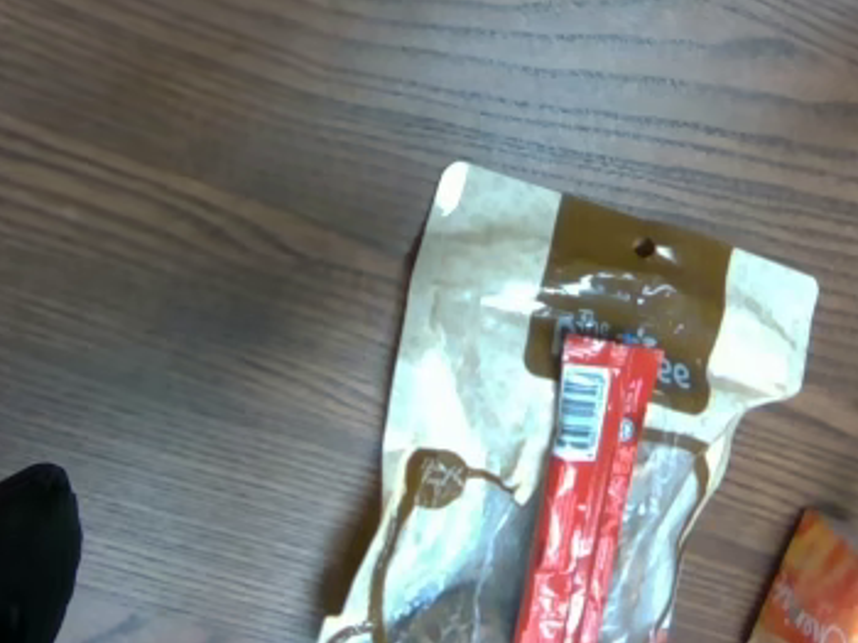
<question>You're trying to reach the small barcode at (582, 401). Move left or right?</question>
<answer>Right</answer>
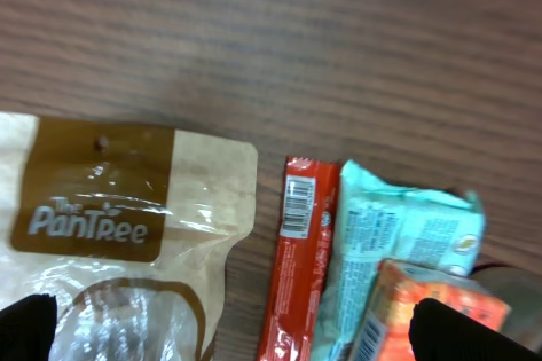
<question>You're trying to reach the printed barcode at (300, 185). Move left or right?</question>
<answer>Right</answer>
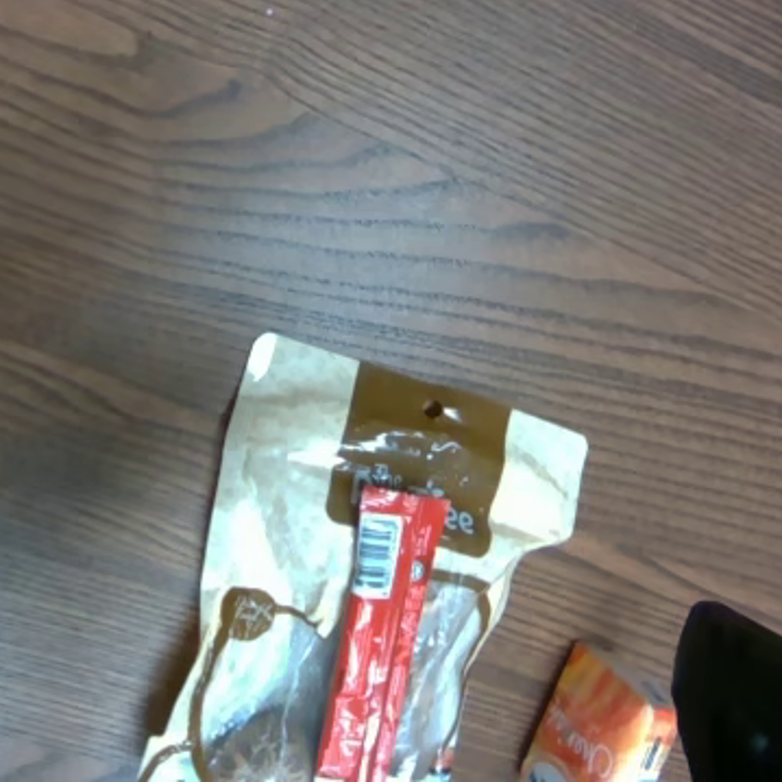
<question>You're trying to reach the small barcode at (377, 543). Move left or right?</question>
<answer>Right</answer>
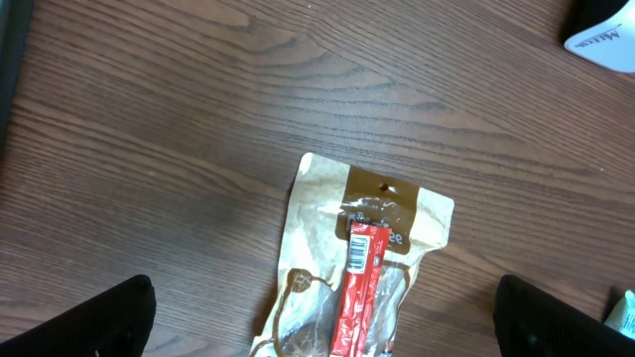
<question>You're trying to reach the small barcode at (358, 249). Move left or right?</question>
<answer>Right</answer>
